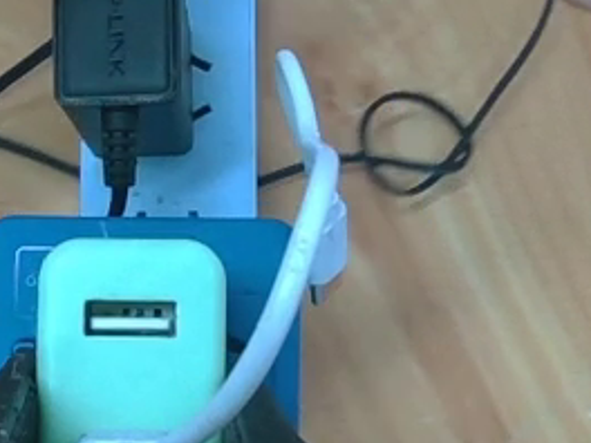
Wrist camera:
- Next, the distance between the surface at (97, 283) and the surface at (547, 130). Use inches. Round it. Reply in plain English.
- About 7 inches.
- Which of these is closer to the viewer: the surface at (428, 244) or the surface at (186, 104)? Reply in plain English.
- The surface at (186, 104) is nearer the lens.
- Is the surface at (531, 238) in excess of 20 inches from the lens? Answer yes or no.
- no
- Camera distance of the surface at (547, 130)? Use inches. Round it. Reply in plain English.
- Close to 11 inches.
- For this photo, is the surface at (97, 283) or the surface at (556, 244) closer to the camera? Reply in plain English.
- Going with the surface at (97, 283).
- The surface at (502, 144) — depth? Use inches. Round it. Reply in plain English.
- The depth is 11 inches.
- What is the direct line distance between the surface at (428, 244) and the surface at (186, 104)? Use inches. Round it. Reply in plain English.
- Approximately 4 inches.
